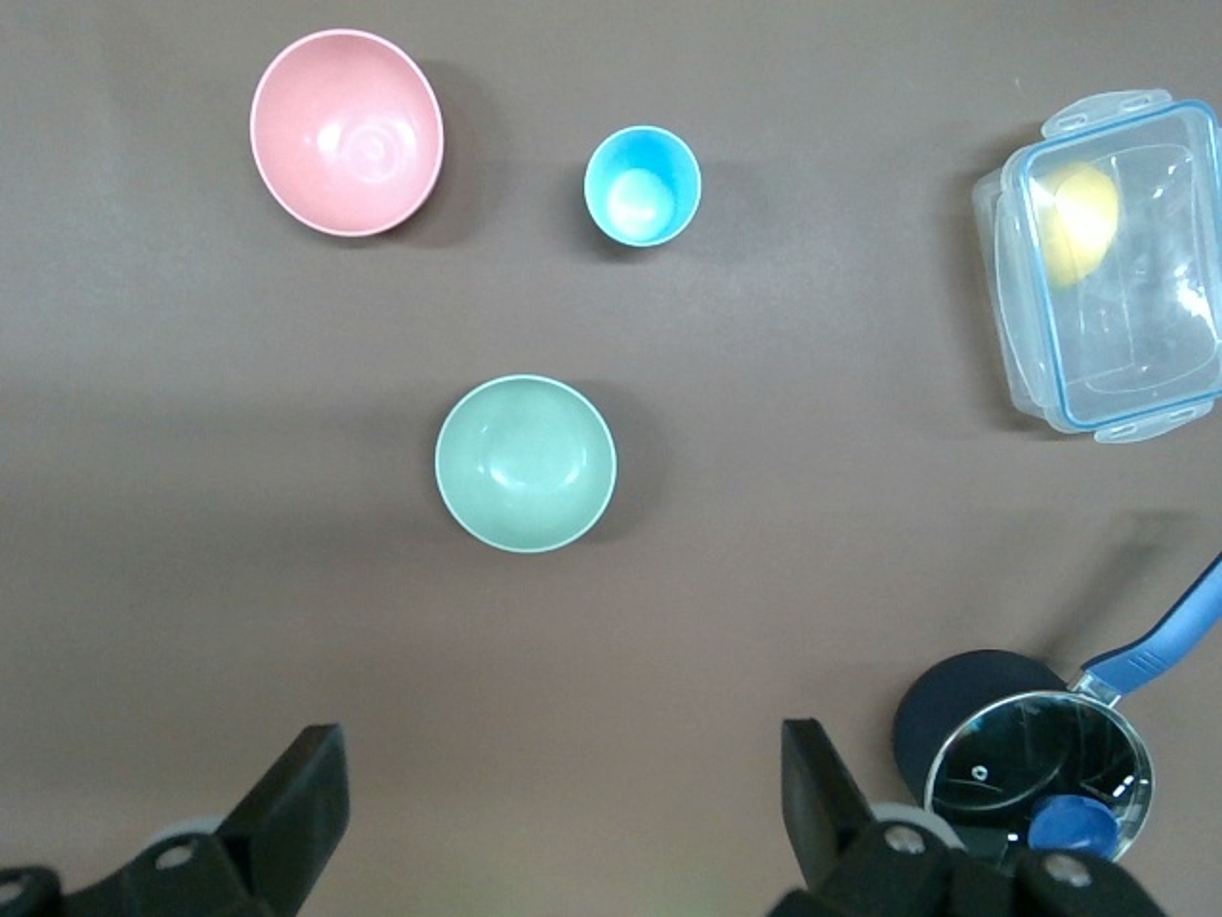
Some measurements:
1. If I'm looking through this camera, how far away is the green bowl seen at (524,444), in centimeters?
Its depth is about 58.9 cm.
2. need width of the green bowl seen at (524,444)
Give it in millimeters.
That'd be about 135 mm.
